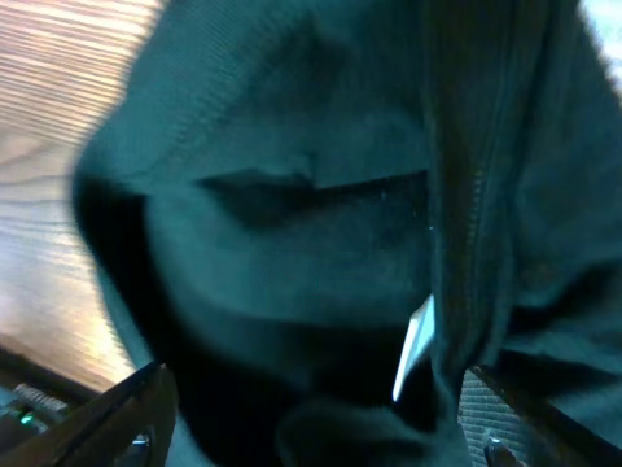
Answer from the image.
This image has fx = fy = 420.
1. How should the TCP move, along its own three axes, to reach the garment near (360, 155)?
right 1.1 cm, up 4.4 cm and forward 3.6 cm
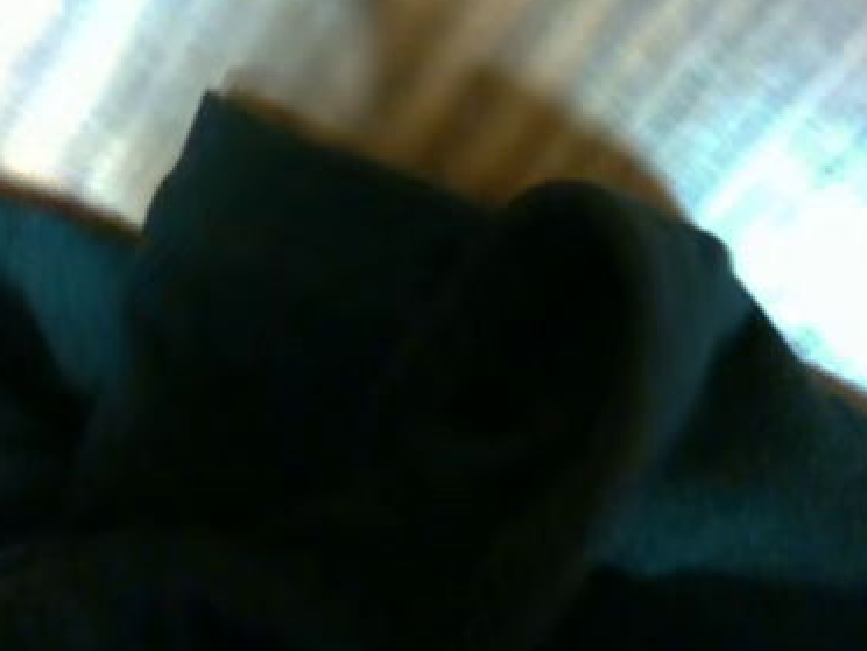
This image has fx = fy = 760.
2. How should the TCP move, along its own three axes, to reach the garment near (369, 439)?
left 0.7 cm, up 1.8 cm and forward 0.2 cm
